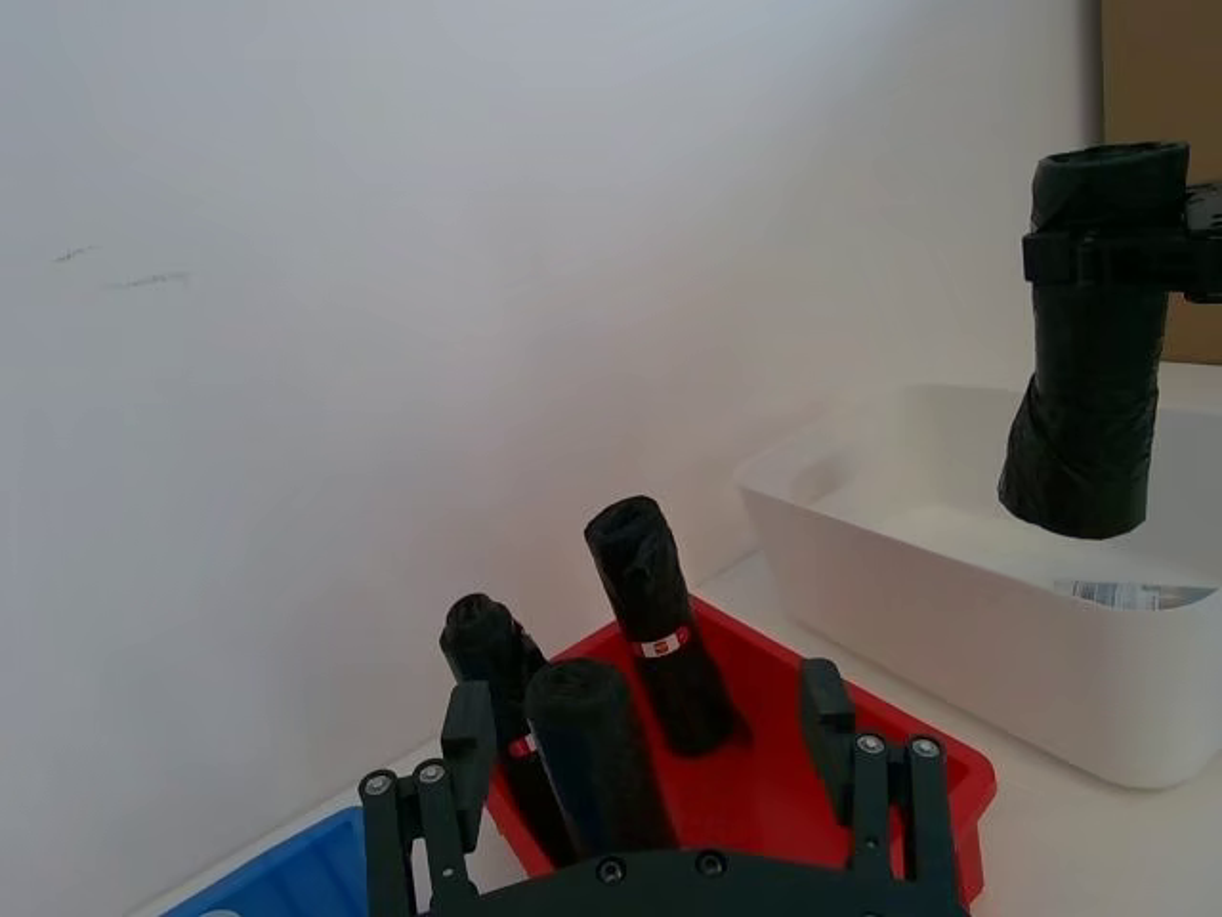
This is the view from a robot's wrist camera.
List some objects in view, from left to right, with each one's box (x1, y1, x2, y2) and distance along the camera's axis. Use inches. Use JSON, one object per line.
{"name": "blue plastic bin", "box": [164, 808, 367, 917], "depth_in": 15.3}
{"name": "red plastic bin", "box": [487, 598, 997, 904], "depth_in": 16.2}
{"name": "white plastic bin", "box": [739, 386, 1222, 787], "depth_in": 24.0}

